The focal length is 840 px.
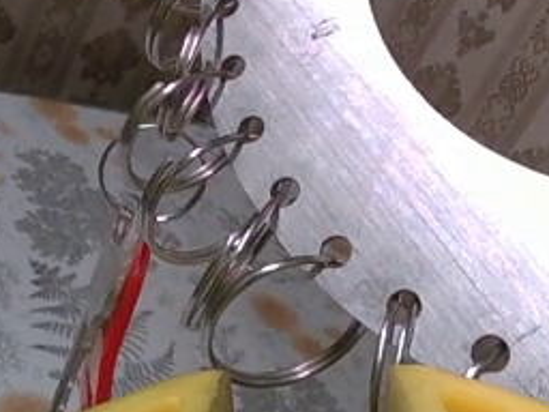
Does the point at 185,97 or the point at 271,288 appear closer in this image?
the point at 185,97

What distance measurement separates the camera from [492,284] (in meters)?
0.099

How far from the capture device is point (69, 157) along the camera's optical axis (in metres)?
0.708

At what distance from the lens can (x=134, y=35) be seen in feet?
2.872

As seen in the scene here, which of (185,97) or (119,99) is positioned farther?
(119,99)

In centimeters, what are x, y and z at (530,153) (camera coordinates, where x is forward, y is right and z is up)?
(72.3, 22.3, 4.6)

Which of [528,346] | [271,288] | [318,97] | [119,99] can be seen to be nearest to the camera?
[528,346]

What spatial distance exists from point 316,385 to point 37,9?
0.448 meters

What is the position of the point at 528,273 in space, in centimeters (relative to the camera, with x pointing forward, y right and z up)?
(9.7, 2.9, -0.8)

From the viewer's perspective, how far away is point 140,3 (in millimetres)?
854

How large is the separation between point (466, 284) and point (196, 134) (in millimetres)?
49

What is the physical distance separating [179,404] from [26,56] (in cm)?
79.8

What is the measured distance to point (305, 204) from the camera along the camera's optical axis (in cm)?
11.1

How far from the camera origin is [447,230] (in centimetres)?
10.3

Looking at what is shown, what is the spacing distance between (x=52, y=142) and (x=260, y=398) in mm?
288

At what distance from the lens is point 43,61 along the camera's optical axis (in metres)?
0.841

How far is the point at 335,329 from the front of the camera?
68.8 cm
